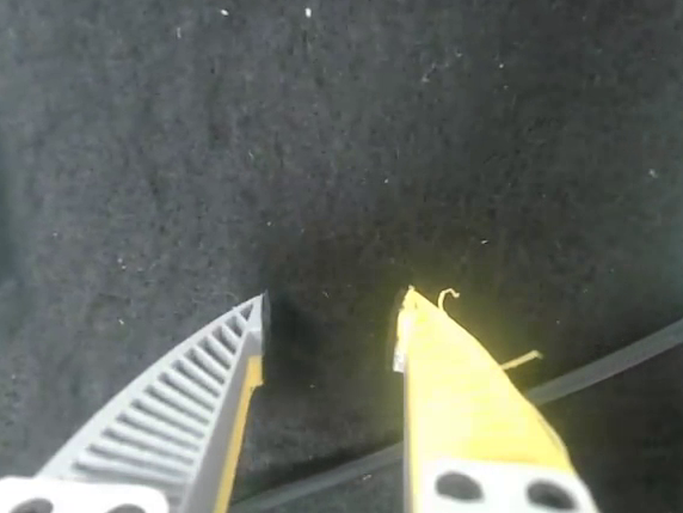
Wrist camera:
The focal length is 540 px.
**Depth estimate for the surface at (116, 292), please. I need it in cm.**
Looks like 12.7 cm.

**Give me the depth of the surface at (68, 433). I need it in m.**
Looks like 0.130 m.

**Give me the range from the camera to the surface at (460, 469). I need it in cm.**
Approximately 7.7 cm.

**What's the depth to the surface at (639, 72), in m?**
The surface at (639, 72) sits about 0.127 m away.

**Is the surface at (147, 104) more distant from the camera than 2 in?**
Yes

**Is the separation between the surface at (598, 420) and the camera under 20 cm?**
Yes

